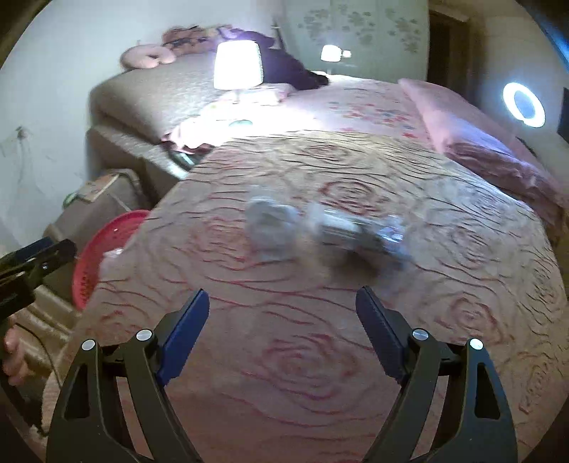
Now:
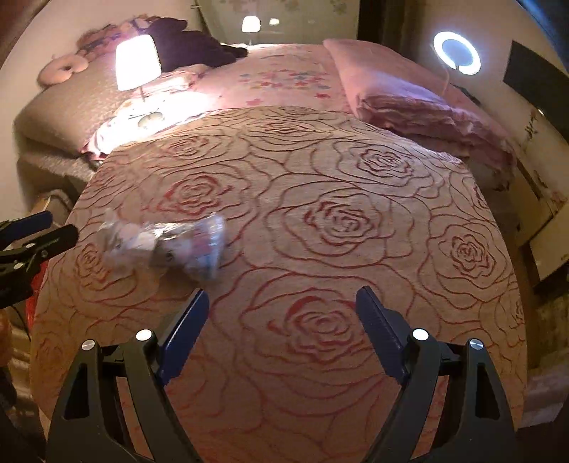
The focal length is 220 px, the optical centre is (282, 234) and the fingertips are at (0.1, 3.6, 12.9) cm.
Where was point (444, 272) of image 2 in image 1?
[531, 294]
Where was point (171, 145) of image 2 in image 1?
[307, 147]
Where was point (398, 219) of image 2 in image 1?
[502, 249]
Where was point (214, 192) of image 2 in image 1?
[371, 198]
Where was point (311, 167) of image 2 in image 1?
[443, 197]
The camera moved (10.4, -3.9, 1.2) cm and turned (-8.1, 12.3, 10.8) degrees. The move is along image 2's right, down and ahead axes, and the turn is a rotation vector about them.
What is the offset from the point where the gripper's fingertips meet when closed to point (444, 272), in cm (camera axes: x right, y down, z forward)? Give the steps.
Same point in image 1: (531, 294)
Lens distortion: large, but it has little effect on this depth
Corrected for the turn = (531, 294) rotated by (8.1, -12.3, -10.8) degrees = (444, 220)
Disparity in y = 220 - 272 = -52 px
Pixels from centre = 220 - 234 = -14 px
Depth = (focal length * move down - pixels from centre * move ahead) / disparity = (220 * (-3.9) - (-14) * 1.2) / (-52) = (-858 - (-16.8)) / (-52) = -841.2 / (-52) = 16.2 cm
Right of the camera ≈ 15.1 cm
Down from the camera ≈ 3.5 cm
Offset = (right, down, depth) - fingertips = (15.1, 3.5, 16.2) - (0.1, 3.6, 12.9) = (15.0, -0.1, 3.3) cm
Between the fingers? no
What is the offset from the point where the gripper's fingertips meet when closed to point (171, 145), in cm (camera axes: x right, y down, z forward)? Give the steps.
Same point in image 1: (307, 147)
Lens distortion: too large to triangulate
Depth ≈ 26.4 cm
Right of the camera ≈ -15.8 cm
Down from the camera ≈ -12.6 cm
Offset = (right, down, depth) - fingertips = (-15.8, -12.6, 26.4) - (0.1, 3.6, 12.9) = (-15.9, -16.2, 13.5) cm
Between the fingers? no
